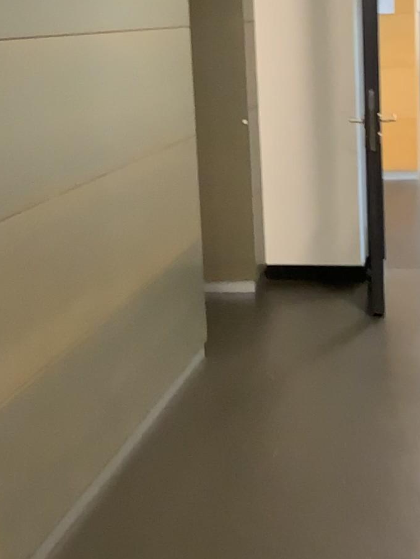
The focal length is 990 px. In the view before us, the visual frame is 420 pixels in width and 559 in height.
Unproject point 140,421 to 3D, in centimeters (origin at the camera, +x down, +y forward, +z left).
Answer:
(56, 402, 27)

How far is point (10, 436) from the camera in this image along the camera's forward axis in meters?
2.89

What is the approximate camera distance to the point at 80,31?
3317mm

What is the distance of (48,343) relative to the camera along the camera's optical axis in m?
3.10

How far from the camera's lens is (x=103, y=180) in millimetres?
3586

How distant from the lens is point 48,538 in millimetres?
3199

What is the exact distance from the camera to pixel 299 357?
472 centimetres

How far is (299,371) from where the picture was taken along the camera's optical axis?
4.55 m

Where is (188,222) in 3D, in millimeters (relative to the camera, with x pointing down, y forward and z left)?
(-274, 4751, 107)

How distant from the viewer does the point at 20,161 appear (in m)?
2.88

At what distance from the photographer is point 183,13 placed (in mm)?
4501
